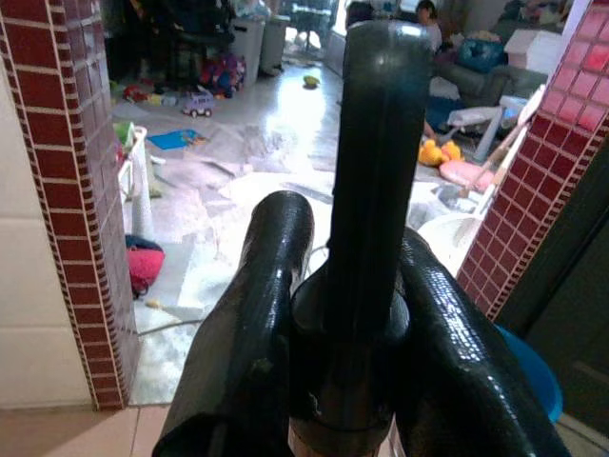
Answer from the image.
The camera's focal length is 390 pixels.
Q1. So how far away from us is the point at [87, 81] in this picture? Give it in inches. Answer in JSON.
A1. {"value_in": 21.0}

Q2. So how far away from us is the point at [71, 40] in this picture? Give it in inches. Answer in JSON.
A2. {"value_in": 18.6}

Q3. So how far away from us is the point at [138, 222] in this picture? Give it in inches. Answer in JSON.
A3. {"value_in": 50.6}

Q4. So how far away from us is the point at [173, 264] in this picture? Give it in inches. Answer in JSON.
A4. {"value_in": 50.6}

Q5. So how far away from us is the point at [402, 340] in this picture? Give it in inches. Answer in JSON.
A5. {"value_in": 2.5}

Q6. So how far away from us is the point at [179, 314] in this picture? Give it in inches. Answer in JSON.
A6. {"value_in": 43.8}

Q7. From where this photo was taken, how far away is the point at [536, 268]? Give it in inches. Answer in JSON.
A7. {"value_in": 34.3}

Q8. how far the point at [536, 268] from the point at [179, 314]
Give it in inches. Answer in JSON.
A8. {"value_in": 36.5}

